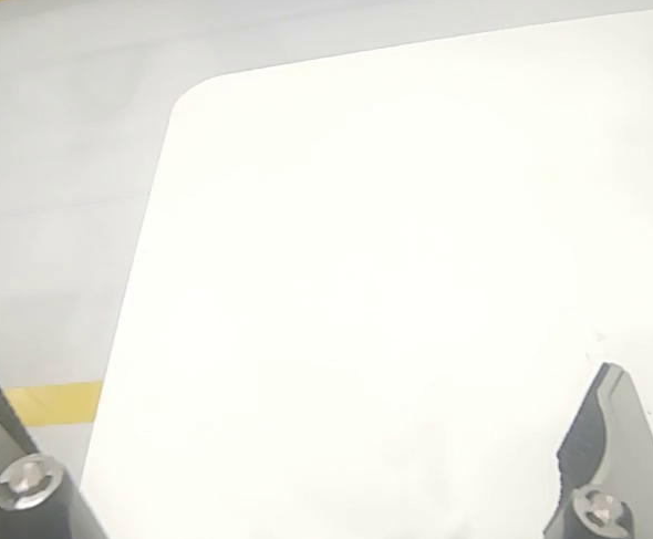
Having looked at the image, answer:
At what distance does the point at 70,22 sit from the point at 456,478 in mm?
2842

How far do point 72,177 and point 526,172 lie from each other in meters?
1.604

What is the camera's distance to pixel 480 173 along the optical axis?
40.8cm

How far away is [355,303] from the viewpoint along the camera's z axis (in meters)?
0.345

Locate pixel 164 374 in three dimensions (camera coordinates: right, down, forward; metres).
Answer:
(-0.104, 0.067, 0.333)

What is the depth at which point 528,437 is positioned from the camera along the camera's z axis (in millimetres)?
268

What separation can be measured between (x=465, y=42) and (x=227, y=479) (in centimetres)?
45.4

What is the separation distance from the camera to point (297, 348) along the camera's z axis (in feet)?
1.083

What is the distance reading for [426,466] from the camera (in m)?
0.266

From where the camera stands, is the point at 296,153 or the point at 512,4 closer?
the point at 296,153

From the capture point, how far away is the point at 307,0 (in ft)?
7.272

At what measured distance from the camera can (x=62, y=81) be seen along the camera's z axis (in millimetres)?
2138

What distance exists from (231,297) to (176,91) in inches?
68.95

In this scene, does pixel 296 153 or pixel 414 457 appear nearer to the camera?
pixel 414 457

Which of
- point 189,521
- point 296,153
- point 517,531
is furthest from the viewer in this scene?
point 296,153

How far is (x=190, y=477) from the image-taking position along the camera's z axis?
0.930 ft

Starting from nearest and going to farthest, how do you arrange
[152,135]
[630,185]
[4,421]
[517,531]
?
[4,421] < [517,531] < [630,185] < [152,135]

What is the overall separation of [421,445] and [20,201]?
5.646 ft

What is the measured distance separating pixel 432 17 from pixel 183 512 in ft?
6.659

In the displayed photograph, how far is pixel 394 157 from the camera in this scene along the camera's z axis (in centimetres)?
43.6

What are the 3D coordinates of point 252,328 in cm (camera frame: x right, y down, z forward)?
(-4.8, 3.8, 34.6)

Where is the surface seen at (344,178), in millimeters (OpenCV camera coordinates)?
(14, -70, 430)

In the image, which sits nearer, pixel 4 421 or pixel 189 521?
pixel 4 421
